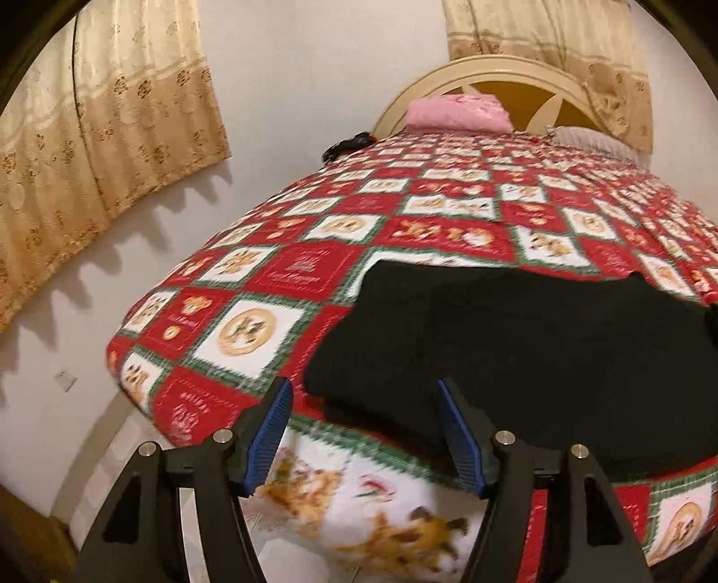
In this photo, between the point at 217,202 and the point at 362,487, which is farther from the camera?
the point at 217,202

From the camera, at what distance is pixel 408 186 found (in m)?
0.44

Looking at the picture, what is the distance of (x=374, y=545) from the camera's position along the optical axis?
0.297 ft

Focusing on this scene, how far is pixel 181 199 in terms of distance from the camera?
3.191ft

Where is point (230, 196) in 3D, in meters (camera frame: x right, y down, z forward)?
(-0.683, -0.586, 1.234)

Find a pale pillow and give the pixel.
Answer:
(593, 139)

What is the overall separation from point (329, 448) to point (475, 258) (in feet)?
0.67

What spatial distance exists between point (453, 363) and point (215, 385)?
157 mm

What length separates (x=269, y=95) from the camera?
125.1 centimetres

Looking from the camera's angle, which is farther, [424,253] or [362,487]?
[424,253]

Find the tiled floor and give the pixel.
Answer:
(118, 457)

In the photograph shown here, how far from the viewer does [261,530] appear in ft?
0.33

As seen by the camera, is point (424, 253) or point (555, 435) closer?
point (555, 435)

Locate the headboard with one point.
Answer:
(530, 85)

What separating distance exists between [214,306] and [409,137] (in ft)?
4.01

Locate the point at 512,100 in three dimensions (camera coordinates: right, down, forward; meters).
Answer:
(0.897, -1.246, 1.103)

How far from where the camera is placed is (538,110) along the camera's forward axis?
1071mm

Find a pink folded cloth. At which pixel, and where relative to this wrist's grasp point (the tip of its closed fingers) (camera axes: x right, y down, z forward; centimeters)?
(458, 112), offset (47.7, -100.8, 92.1)

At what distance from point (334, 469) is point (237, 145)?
1.57m

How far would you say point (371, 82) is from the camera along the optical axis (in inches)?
53.54

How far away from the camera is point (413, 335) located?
13.7 cm
